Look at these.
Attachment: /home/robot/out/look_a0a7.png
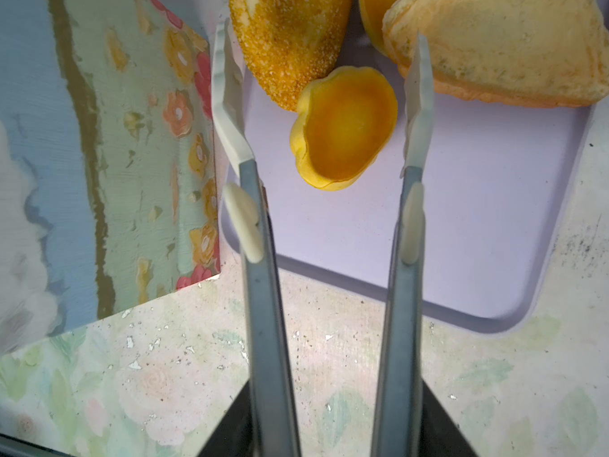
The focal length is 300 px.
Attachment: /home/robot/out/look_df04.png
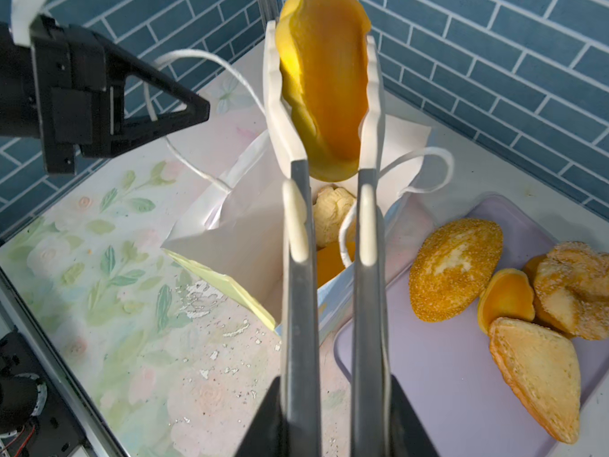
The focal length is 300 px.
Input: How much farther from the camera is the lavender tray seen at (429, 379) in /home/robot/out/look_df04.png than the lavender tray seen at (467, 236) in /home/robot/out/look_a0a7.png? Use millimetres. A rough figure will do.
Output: 181 mm
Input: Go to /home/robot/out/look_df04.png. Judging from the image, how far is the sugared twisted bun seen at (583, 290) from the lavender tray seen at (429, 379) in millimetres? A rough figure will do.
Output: 233 mm
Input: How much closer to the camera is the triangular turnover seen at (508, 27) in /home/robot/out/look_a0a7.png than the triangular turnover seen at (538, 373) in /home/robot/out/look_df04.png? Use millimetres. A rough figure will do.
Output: 198 mm
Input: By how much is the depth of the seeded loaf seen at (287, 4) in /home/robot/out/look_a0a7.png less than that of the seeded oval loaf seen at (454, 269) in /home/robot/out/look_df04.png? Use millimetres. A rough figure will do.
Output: 216 mm
